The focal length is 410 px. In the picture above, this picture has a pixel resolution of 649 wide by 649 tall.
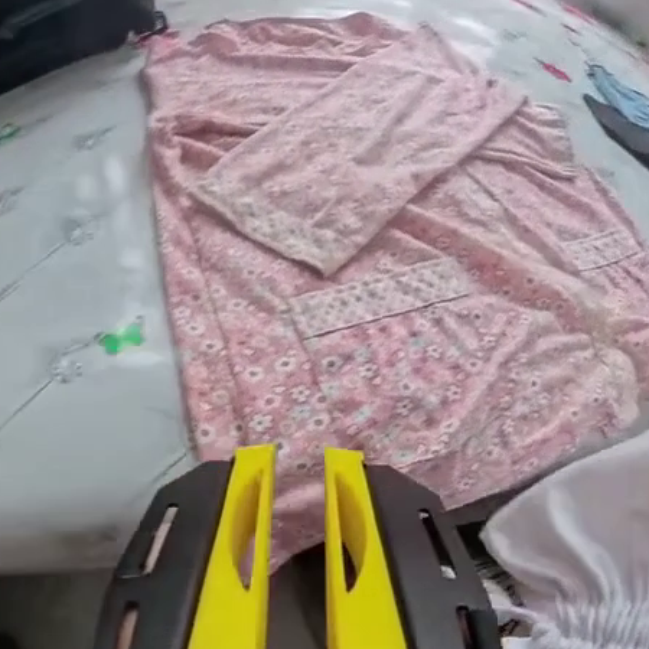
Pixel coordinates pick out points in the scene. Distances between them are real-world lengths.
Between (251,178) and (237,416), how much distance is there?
0.673 ft

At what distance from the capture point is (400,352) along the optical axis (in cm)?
27.5

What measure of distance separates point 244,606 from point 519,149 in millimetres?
523

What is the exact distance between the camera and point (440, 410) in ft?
0.86

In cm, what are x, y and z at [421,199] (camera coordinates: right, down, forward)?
(8.7, -11.7, 37.0)

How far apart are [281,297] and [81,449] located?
169 mm

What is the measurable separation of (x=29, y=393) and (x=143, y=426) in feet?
0.30

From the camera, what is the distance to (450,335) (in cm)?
29.3

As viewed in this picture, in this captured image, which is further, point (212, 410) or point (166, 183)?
point (166, 183)

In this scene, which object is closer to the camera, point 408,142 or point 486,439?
point 486,439

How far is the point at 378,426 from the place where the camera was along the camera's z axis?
0.25 m

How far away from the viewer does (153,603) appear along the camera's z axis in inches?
2.32

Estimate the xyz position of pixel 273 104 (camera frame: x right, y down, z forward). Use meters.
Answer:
(-0.050, -0.235, 0.411)

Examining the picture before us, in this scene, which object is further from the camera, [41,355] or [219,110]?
[219,110]

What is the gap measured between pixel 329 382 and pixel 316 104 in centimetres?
31.4

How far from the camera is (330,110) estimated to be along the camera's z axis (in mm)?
410

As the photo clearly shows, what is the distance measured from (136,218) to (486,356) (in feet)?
0.98

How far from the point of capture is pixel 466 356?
0.937ft

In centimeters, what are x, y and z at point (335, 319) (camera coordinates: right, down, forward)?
(0.7, -0.4, 28.4)

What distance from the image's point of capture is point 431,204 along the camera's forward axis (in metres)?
0.37

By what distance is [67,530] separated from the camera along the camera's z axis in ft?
0.65
